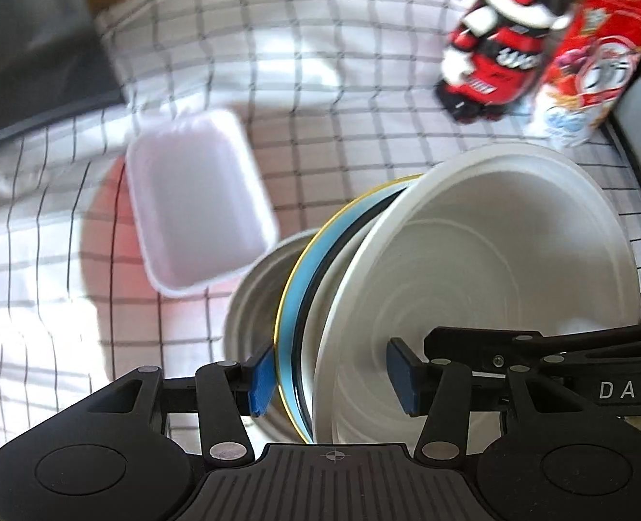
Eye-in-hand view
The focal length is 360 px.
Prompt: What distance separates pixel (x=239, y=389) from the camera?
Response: approx. 4 inches

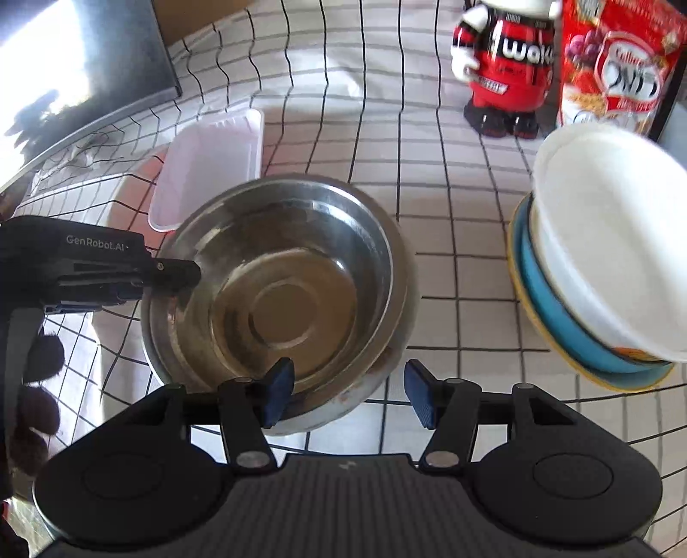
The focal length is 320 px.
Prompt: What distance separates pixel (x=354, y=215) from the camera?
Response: approx. 7 inches

